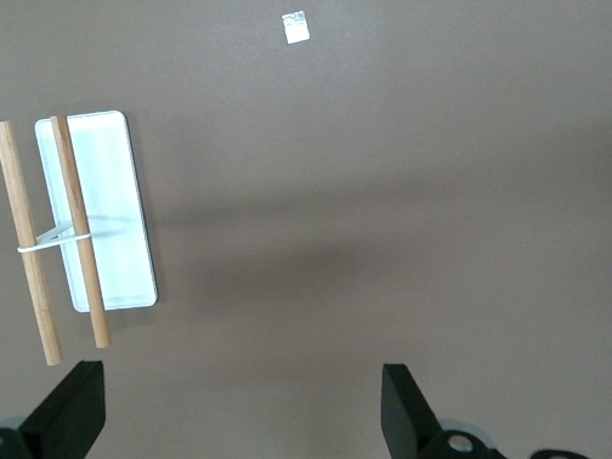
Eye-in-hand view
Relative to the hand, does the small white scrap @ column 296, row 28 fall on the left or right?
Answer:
right
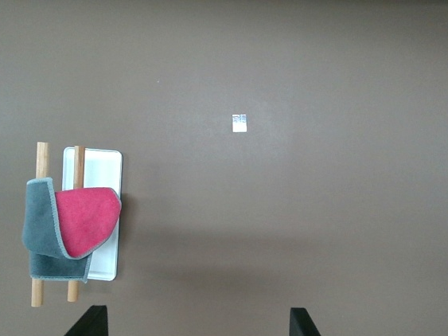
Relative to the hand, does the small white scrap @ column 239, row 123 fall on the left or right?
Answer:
right
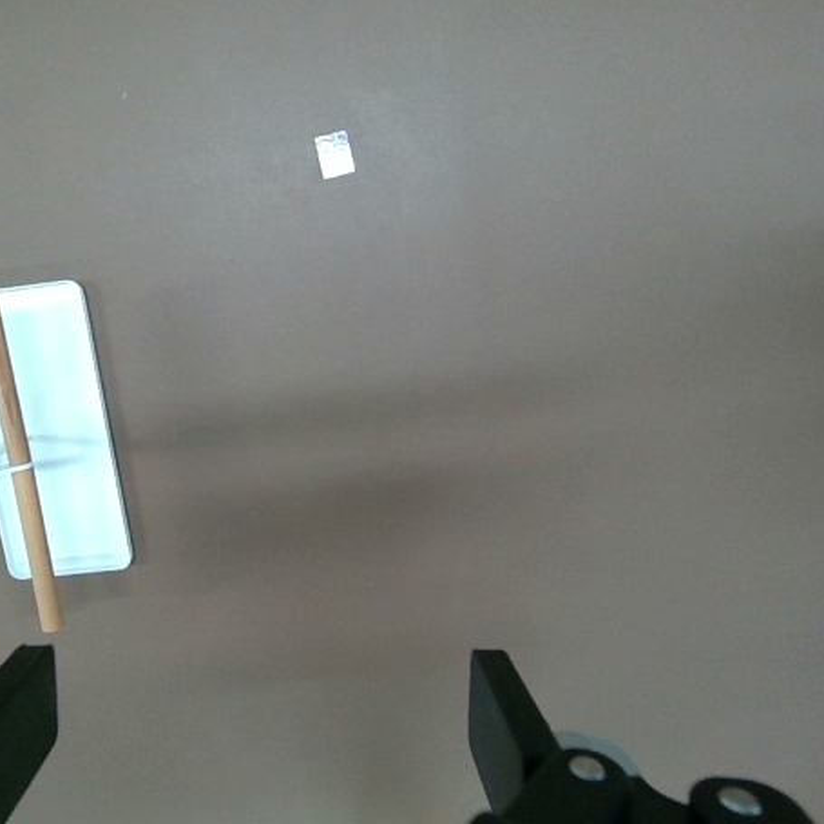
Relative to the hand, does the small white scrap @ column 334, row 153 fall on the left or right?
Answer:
right
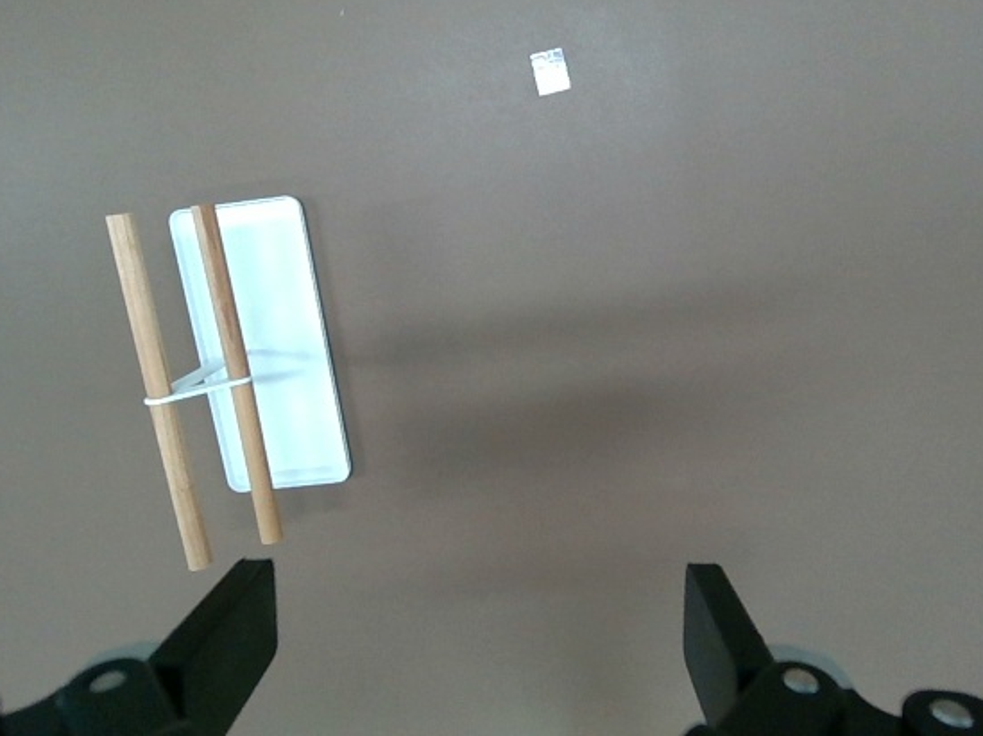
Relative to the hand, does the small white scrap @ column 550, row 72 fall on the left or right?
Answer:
right
